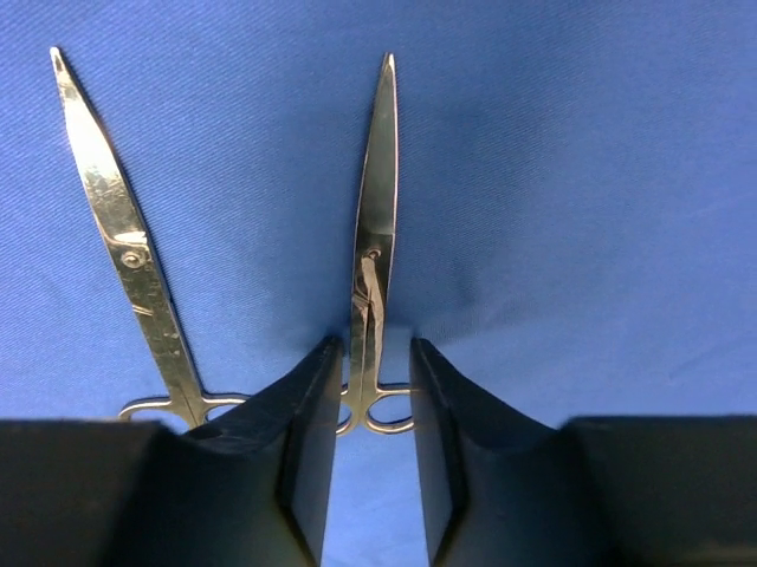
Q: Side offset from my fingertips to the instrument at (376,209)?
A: 0.3 cm right
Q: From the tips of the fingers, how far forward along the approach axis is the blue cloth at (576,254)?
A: 0.9 cm
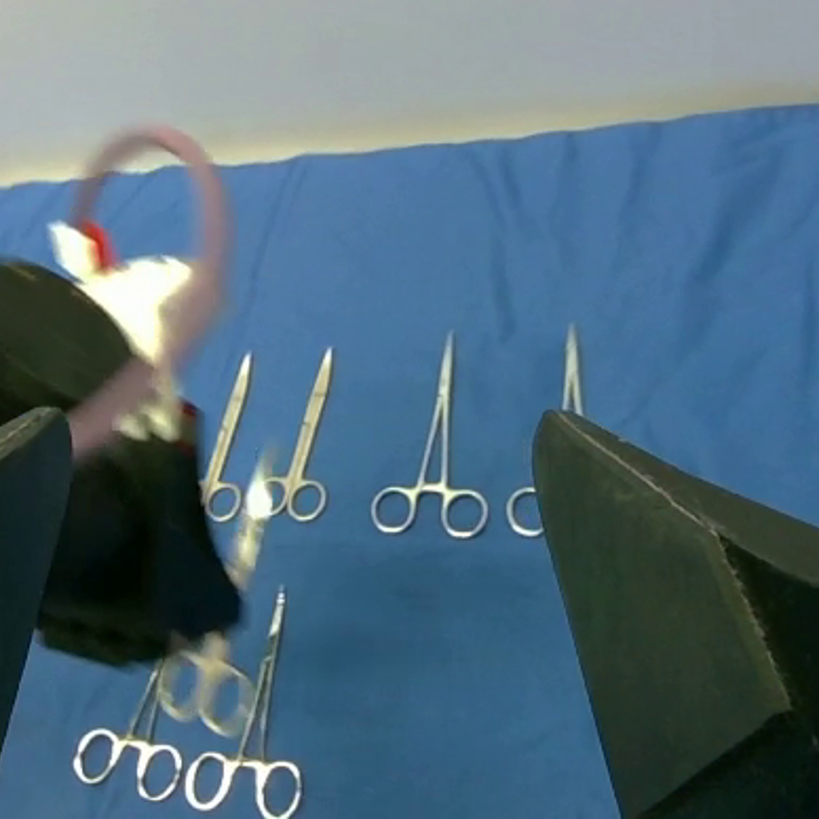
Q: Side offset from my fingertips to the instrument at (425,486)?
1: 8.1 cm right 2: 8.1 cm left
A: 1
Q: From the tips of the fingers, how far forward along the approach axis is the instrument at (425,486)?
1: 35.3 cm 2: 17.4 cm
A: 2
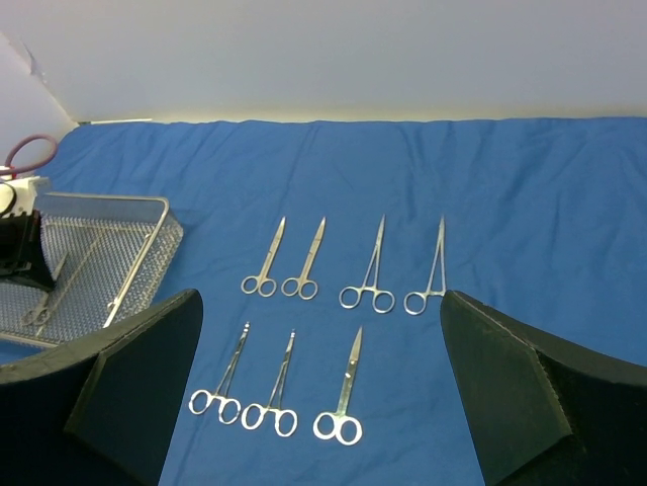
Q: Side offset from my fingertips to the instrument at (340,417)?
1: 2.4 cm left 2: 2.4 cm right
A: 2
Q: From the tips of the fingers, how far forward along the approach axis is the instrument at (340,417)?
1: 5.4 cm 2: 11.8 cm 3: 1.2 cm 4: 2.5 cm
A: 1
